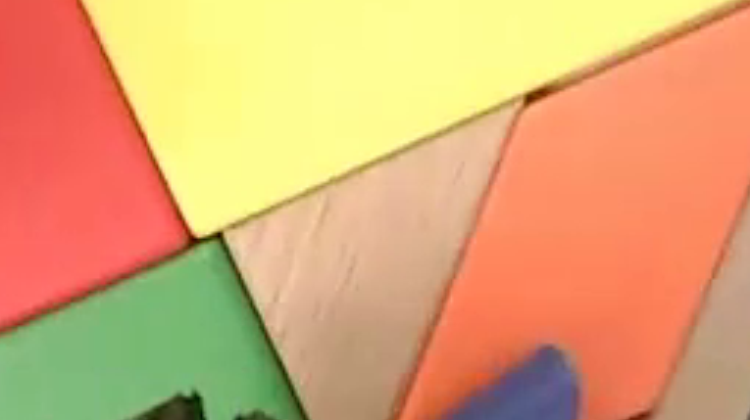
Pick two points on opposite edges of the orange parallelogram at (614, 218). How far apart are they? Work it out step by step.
Actual span ≈ 2.6 cm
Opposite edges: (495, 167), (719, 263)
Span in the image = sqrt((719 - 495)^2 + (263 - 167)^2) = 244 px
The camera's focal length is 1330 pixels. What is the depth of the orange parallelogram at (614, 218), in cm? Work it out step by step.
Depth = focal length * actual span / span in the image = 1330 * 2.6 / 244 = 14.2 cm
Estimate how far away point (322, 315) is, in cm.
14.3
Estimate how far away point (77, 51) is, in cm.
14.0
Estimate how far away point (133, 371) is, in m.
0.145
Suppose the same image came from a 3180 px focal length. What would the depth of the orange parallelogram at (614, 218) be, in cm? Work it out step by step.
Depth = focal length * actual span / span in the image = 3180 * 2.6 / 244 = 33.9 cm
